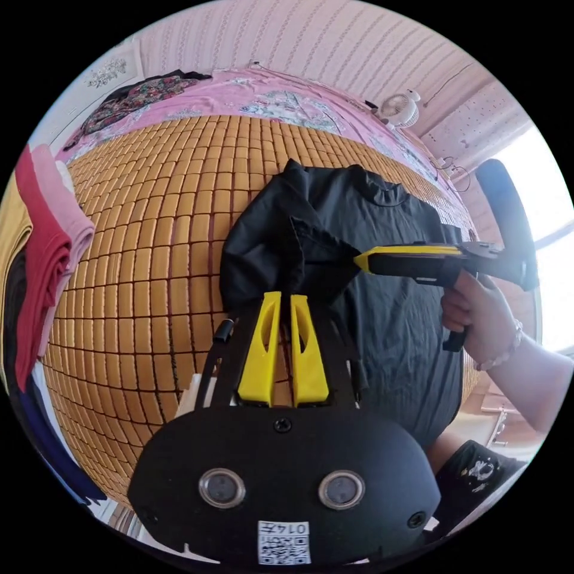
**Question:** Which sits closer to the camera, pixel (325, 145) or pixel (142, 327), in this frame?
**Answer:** Pixel (142, 327).

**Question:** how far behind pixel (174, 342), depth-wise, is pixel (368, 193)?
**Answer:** 11.8 cm.

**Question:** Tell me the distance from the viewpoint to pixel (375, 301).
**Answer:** 21.4 cm.

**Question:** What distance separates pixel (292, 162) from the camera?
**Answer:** 21.2 cm.

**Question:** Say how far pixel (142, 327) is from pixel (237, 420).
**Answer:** 15.9 cm.

